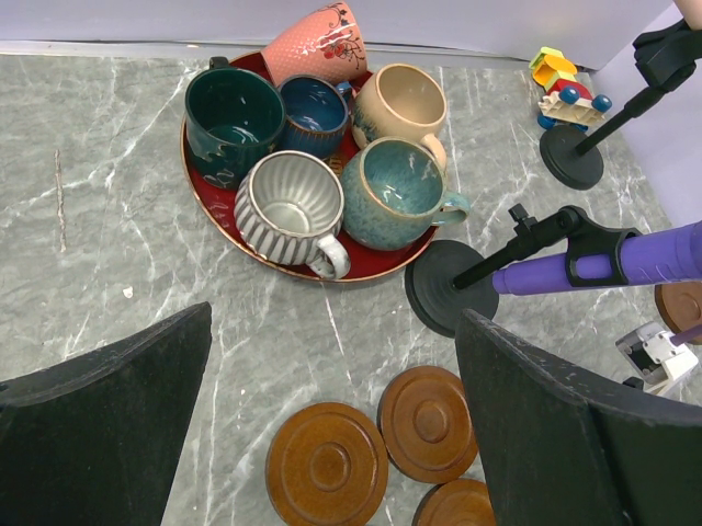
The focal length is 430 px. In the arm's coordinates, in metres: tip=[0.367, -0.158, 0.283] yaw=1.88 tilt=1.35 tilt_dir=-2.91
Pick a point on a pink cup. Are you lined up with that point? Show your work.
Pink cup: at (323, 46)
Going straight down, the gripper lands at: (242, 409)
Offset right in the image ≈ 0.029 m
Offset up in the image ≈ 0.356 m
Image right, in the arm's axes = (cos(yaw), sin(yaw)) = (cos(1.88), sin(1.88)) = (-0.304, 0.953)
Image up, in the arm's axes = (-sin(yaw), cos(yaw)) = (-0.953, -0.304)
Move = offset right × image right + offset up × image up = 0.029 × (-0.304, 0.953) + 0.356 × (-0.953, -0.304) = (-0.348, -0.081) m
Goal = tip + move = (0.367, -0.158) + (-0.348, -0.081) = (0.019, -0.239) m
Distance to move = √((-0.348)² + (-0.081)²) = 0.357 m
Lined up (within 0.02 m)? 0.357 ≥ 0.02, so no
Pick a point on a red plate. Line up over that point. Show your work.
Red plate: at (369, 263)
Going straight down, the gripper lands at: (242, 409)
Offset right in the image ≈ 0.112 m
Offset up in the image ≈ 0.153 m
Image right, in the arm's axes = (cos(yaw), sin(yaw)) = (cos(1.88), sin(1.88)) = (-0.304, 0.953)
Image up, in the arm's axes = (-sin(yaw), cos(yaw)) = (-0.953, -0.304)
Move = offset right × image right + offset up × image up = 0.112 × (-0.304, 0.953) + 0.153 × (-0.953, -0.304) = (-0.180, 0.060) m
Goal = tip + move = (0.367, -0.158) + (-0.180, 0.060) = (0.187, -0.098) m
Distance to move = √((-0.180)² + 0.060²) = 0.190 m
Lined up before moving (within 0.02 m)? 0.190 ≥ 0.02, so no
